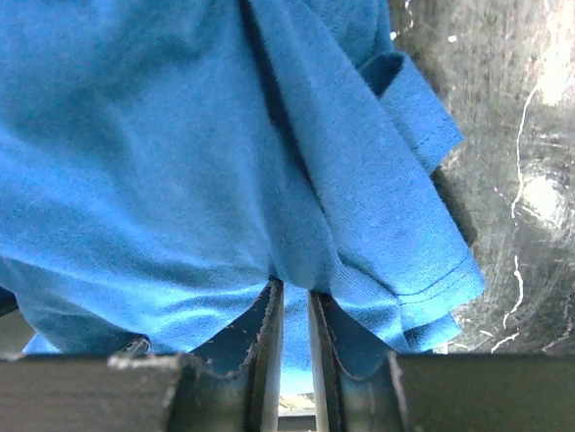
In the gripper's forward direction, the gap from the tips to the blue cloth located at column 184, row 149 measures 8 millimetres.
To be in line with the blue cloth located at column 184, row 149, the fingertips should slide 31 millimetres to the left.
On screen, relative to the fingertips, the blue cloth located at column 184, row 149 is higher.
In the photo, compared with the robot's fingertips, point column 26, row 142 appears higher.
